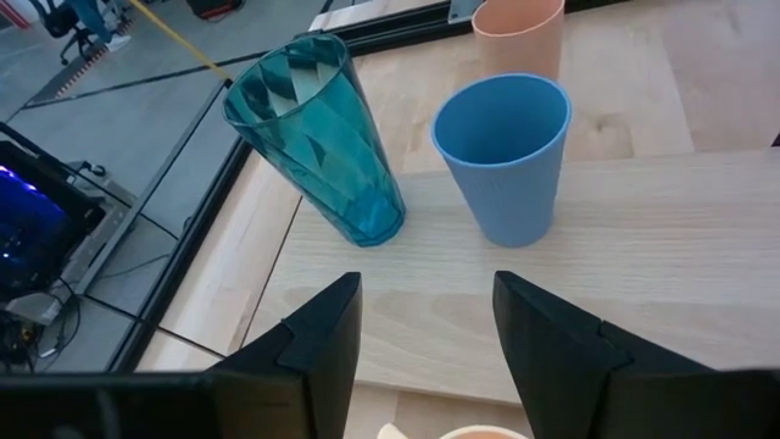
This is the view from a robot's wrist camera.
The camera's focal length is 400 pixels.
In a straight line, is the orange cup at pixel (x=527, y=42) more than 20cm from where the gripper's fingertips are? Return a boolean.
true

The orange cup doesn't move. Which way, right or left, does the teal tumbler need to travel in the image to reach it?
right

If the orange cup is your reference, is the teal tumbler up or down in this image?
down

